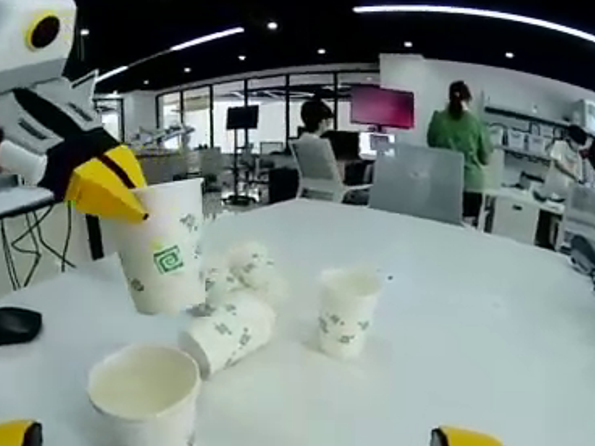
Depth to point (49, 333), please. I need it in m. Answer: 0.340 metres
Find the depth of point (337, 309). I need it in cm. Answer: 34.1 centimetres
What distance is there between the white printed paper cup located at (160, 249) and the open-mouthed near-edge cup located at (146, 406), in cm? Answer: 9.6 centimetres
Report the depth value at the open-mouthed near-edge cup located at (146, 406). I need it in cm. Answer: 16.1 centimetres
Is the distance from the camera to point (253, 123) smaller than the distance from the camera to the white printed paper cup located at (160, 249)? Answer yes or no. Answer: No
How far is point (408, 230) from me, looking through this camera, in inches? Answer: 37.3 inches
